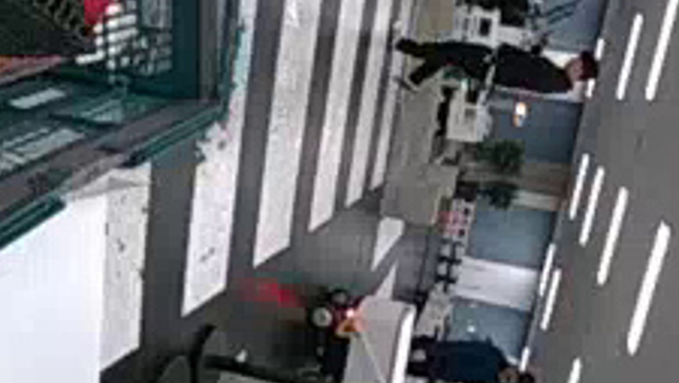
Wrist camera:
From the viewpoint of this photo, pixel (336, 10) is 3.895 meters away.
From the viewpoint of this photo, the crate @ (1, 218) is 0.273 meters away.
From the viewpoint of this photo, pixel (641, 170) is 7.546 meters away.
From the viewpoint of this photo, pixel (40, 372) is 0.563 meters away.
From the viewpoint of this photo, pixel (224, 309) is 3.035 meters away.
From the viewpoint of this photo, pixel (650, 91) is 8.026 meters away.
